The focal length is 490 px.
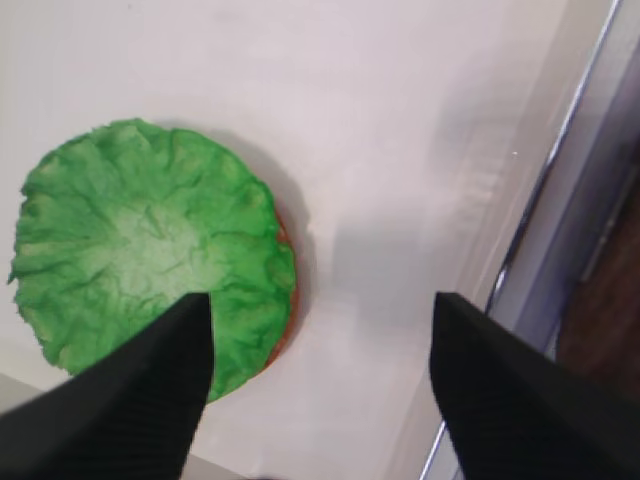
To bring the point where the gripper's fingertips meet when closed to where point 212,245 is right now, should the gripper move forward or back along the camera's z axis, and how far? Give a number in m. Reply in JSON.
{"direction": "forward", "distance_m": 0.071}

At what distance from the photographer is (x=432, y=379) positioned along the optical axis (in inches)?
4.74

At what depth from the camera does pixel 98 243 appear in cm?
20.2

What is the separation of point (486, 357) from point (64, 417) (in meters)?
0.07

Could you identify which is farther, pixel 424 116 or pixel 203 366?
pixel 424 116

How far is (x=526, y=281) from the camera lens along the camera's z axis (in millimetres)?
194

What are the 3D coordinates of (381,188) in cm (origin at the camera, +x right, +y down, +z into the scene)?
(2.4, -1.5, 19.8)

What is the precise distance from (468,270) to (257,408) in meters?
0.12

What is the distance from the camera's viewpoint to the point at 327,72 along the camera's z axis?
7.64 inches

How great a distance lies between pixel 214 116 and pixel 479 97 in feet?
0.35

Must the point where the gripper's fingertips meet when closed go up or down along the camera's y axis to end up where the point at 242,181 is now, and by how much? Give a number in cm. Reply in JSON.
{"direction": "up", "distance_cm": 4.2}

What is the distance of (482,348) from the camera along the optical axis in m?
0.09

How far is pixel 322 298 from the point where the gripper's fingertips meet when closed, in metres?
0.09

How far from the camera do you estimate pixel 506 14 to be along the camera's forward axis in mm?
179

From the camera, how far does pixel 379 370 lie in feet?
0.69

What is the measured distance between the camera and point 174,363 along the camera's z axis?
9.5cm

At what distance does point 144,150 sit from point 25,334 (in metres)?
0.13

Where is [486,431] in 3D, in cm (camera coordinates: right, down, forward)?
(2.9, 3.7, 8.8)

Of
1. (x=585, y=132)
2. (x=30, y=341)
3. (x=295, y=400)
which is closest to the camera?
(x=585, y=132)

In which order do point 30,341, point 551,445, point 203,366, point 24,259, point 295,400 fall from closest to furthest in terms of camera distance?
point 551,445 < point 203,366 < point 24,259 < point 295,400 < point 30,341

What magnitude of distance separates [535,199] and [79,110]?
0.643 ft

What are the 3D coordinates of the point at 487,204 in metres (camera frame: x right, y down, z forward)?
(0.064, -0.008, 0.191)

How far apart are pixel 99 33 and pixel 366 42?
0.377 feet

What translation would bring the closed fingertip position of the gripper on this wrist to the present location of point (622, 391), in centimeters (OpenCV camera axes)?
(8.3, 2.1, 1.3)

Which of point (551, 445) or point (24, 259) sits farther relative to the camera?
point (24, 259)

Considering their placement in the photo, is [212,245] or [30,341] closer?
[212,245]

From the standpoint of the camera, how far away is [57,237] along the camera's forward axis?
199 millimetres
